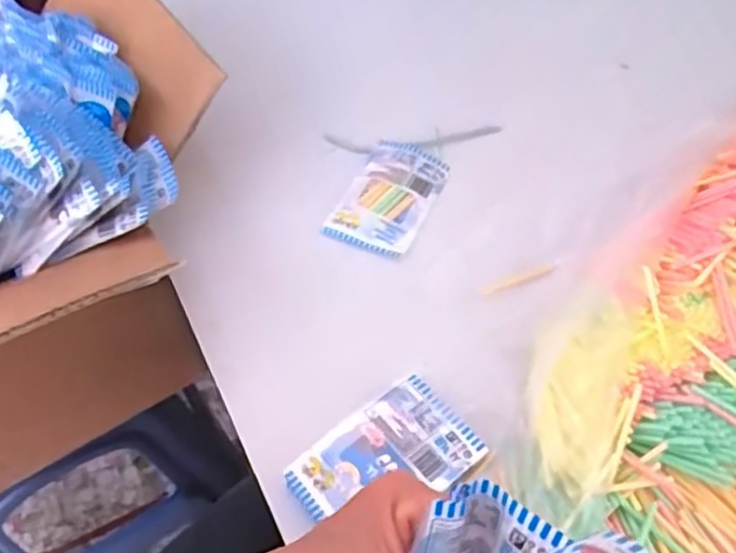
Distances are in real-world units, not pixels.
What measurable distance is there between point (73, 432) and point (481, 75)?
1137 millimetres

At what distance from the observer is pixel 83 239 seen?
486 millimetres

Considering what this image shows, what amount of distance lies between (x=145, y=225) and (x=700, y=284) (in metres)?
0.376

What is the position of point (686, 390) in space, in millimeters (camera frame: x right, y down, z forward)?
(187, 67, 410)

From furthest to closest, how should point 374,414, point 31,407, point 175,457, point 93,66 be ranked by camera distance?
point 175,457 → point 31,407 → point 93,66 → point 374,414

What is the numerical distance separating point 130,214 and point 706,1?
127.5 cm

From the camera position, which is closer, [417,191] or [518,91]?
[417,191]

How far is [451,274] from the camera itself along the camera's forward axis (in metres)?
0.512

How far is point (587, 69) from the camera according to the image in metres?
1.513

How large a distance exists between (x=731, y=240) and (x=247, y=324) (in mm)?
343

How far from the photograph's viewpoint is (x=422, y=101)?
1.484 m

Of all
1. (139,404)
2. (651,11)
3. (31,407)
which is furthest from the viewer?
(651,11)

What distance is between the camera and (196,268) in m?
0.525

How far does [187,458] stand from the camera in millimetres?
989

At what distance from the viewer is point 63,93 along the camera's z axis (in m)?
0.516

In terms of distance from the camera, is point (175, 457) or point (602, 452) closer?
point (602, 452)

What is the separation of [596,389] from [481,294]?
114 millimetres

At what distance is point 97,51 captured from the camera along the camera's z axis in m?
0.553

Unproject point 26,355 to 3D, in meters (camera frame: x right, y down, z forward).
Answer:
(-0.259, 0.060, 0.529)

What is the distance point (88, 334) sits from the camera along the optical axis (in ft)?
1.778

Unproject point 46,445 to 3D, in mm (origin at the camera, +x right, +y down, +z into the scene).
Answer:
(-304, 159, 659)

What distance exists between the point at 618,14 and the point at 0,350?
4.356 feet
